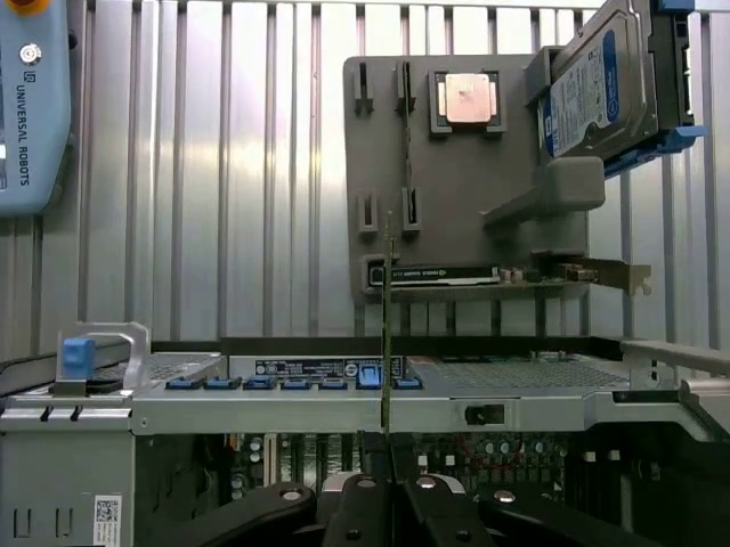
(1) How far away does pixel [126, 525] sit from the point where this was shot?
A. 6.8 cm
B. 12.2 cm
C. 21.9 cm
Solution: C
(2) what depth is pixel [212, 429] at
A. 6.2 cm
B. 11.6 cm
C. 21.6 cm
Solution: C
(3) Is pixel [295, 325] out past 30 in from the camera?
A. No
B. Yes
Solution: A
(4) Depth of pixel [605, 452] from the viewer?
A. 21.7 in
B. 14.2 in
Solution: B
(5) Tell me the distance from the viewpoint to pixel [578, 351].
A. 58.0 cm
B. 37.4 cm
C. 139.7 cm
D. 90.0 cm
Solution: B
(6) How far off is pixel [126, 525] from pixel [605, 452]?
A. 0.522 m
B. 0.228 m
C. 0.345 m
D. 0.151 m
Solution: C
